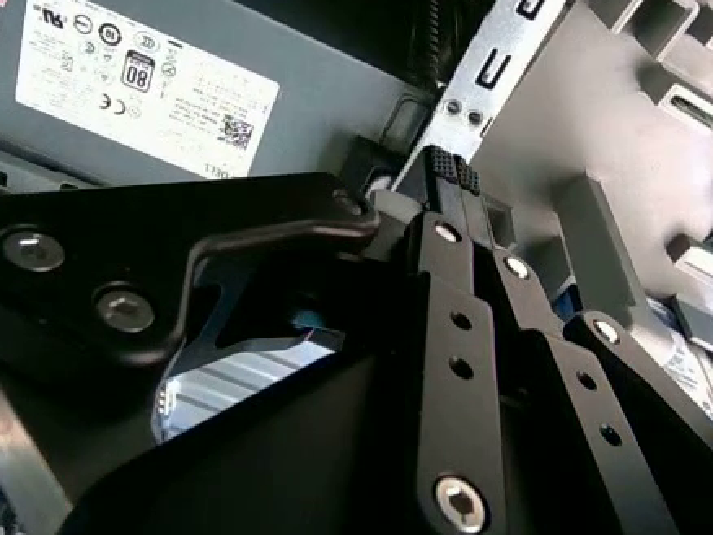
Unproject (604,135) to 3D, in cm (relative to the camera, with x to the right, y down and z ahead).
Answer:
(14.2, -7.5, 35.6)

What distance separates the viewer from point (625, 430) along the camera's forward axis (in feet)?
0.287

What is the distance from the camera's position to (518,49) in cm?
17.0

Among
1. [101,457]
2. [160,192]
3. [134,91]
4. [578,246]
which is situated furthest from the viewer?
[578,246]

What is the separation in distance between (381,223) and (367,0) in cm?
15.1

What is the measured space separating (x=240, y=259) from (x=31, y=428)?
0.121 feet

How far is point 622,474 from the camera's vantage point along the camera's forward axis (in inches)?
3.04

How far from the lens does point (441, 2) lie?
0.290 m

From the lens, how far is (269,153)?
21.4 centimetres

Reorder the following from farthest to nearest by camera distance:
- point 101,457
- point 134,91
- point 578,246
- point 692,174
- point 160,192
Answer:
point 692,174
point 578,246
point 134,91
point 160,192
point 101,457

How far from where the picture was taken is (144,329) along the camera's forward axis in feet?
0.241

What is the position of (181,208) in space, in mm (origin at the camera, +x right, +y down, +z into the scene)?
(-25, -9, 94)

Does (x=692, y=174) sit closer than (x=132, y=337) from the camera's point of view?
No

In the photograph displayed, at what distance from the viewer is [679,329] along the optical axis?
39.9cm

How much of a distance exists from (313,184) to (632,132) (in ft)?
0.969

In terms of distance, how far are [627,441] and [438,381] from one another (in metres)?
0.028

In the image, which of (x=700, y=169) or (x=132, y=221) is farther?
(x=700, y=169)

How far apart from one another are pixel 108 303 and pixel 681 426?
0.085m

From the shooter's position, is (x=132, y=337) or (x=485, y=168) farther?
(x=485, y=168)

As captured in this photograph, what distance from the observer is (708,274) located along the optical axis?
392 millimetres

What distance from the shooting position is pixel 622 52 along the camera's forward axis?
12.93 inches

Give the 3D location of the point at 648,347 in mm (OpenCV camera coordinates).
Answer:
(122, 33, 263)

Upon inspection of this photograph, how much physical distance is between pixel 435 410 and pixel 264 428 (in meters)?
0.019
